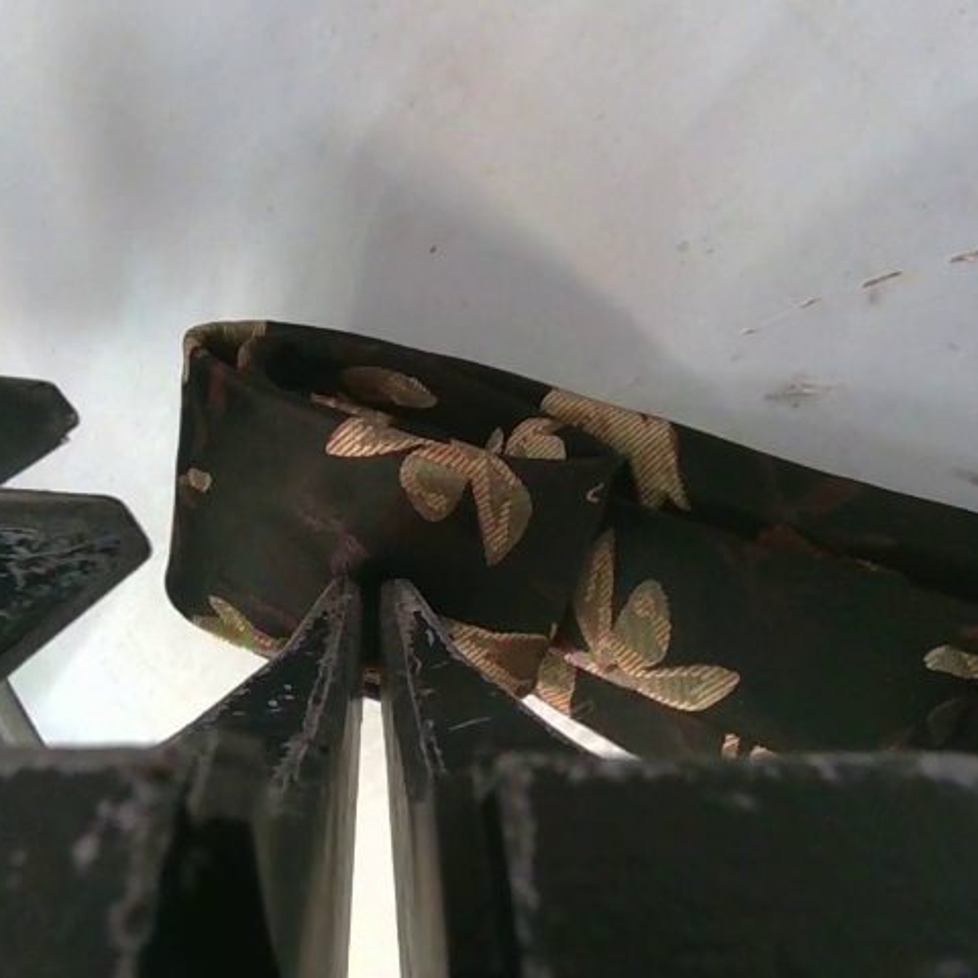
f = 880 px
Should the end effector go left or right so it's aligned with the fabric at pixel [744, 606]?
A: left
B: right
B
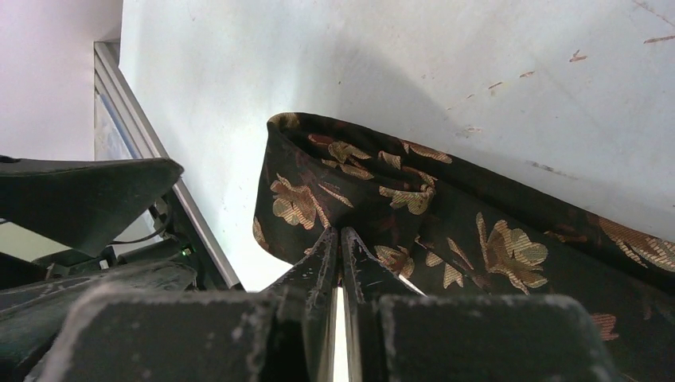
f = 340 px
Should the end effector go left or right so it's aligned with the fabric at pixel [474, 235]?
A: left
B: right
B
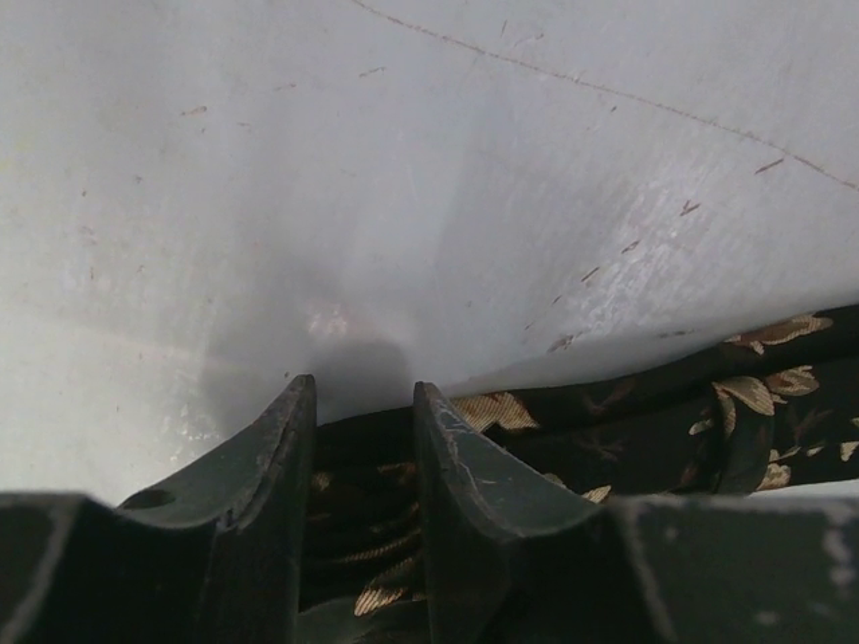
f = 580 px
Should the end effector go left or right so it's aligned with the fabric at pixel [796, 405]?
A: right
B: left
A
